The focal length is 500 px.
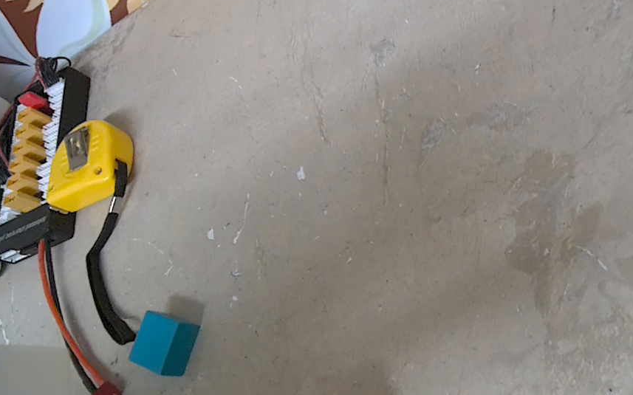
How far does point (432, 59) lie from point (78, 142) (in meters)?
0.27

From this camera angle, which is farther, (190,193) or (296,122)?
(190,193)

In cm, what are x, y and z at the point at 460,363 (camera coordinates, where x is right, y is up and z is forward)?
(6.6, -7.2, 21.8)

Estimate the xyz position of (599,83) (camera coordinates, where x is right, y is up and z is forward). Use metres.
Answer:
(0.137, 0.053, 0.221)

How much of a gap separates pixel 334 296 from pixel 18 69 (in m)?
0.44

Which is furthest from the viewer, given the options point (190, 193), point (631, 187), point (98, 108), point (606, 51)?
point (98, 108)

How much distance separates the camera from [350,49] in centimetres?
32.9

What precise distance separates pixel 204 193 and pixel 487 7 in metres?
0.21

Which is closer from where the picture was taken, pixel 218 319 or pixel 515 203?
pixel 515 203

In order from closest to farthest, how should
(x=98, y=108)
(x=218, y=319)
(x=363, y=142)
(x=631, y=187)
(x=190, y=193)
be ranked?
(x=631, y=187) → (x=363, y=142) → (x=218, y=319) → (x=190, y=193) → (x=98, y=108)

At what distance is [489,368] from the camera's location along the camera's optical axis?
0.687 feet

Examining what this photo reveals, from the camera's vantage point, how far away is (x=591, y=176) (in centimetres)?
20.9

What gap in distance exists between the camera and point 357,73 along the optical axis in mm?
319

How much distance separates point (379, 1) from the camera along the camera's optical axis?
32.8cm

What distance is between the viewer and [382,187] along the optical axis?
10.97 inches

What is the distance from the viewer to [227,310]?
31.5 centimetres

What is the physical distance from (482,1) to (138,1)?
1.168 ft

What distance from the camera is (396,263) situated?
0.26 m

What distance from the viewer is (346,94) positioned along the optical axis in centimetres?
31.8

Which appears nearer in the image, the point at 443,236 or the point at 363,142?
the point at 443,236

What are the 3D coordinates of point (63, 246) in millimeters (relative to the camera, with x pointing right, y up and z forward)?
(-176, -37, 432)

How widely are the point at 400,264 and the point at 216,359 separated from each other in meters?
0.12

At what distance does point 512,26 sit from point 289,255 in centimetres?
17.4
